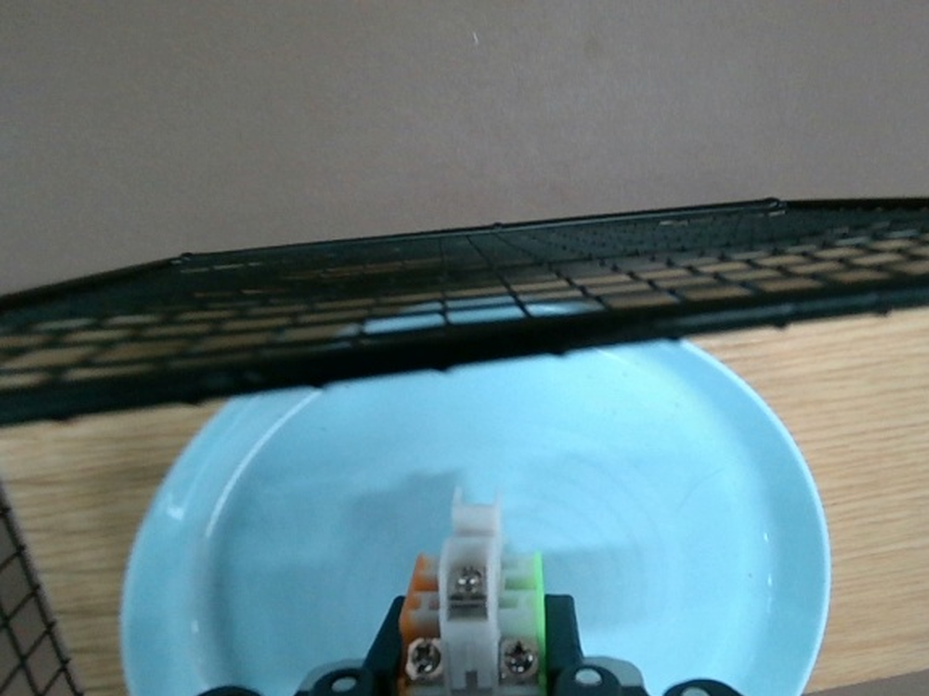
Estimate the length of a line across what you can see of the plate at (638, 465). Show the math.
True span: about 18.7 cm
Edges: (139, 533), (824, 530)
Span in the image = sqrt((824 - 139)^2 + (533 - 530)^2) = 685 px
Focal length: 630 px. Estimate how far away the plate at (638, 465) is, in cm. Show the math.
Depth = focal length * true span / span in the image = 630 * 18.7 / 685 = 17.2 cm
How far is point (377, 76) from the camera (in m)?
0.287
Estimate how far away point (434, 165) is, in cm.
30.3
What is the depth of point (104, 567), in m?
0.180
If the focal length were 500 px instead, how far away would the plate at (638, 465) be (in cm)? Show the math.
Depth = focal length * true span / span in the image = 500 * 18.7 / 685 = 13.6 cm
